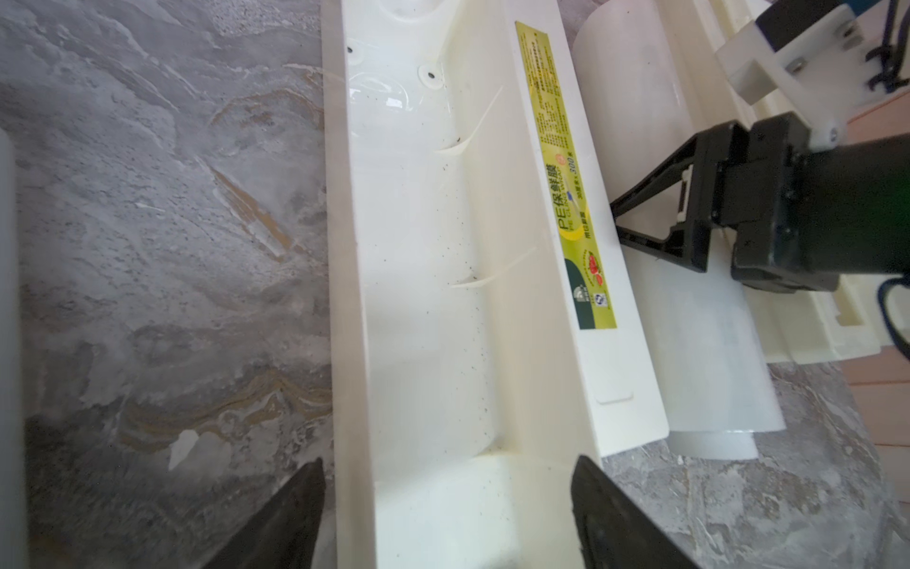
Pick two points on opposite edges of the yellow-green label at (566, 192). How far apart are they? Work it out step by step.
Actual size ≈ 18.7 cm
Opposite edges: (527, 26), (598, 328)
Size in pixels = √((598 - 527)² + (328 - 26)²) = 310 px
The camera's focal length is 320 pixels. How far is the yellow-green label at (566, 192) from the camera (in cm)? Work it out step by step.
Depth = focal length · actual size / size in pixels = 320 · 18.7 / 310 = 19.3 cm
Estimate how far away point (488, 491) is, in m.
0.157
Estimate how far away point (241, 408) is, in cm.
12.7
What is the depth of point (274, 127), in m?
0.163
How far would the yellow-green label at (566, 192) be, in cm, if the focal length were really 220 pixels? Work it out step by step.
Depth = focal length · actual size / size in pixels = 220 · 18.7 / 310 = 13.3 cm
